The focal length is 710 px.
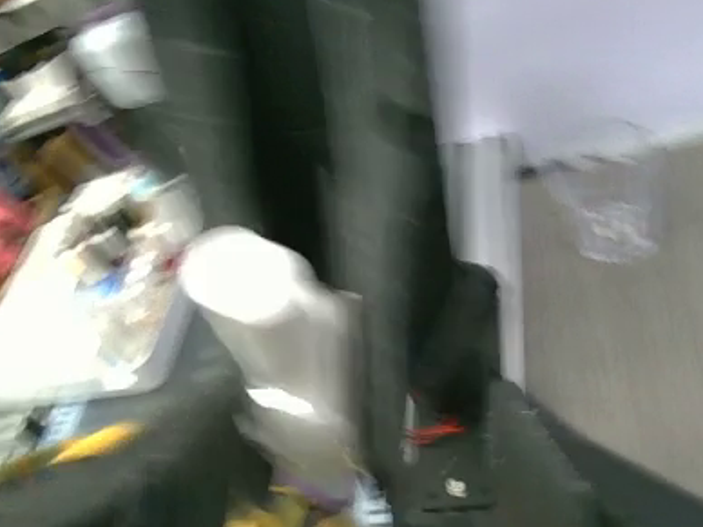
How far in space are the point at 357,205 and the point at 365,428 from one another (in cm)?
4.9

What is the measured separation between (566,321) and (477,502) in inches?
6.54

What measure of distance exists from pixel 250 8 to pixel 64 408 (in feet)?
2.229

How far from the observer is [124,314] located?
27.73 inches

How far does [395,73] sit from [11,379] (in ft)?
2.403

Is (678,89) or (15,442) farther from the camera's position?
(15,442)

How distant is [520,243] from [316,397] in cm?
52.6

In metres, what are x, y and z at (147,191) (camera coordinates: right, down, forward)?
(-0.242, -0.085, 0.861)

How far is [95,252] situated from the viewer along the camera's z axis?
2.633 ft

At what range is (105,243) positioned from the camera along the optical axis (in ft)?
2.654

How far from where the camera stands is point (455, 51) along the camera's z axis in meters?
0.685

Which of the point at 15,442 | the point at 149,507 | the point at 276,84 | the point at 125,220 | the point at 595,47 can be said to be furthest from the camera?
the point at 125,220

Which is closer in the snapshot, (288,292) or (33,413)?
(288,292)

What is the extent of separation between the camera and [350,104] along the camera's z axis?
161mm

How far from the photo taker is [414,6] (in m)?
0.157

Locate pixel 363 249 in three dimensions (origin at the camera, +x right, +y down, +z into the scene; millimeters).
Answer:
(3, -3, 157)

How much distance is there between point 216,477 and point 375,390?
0.042 metres

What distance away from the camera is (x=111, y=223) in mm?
836

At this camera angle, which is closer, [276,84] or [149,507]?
[149,507]

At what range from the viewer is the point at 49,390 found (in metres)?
0.740

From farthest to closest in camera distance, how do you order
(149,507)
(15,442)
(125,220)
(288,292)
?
(125,220) > (15,442) > (288,292) > (149,507)

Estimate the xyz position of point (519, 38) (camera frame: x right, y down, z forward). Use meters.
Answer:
(0.156, -0.208, 0.666)

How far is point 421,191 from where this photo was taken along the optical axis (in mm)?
166
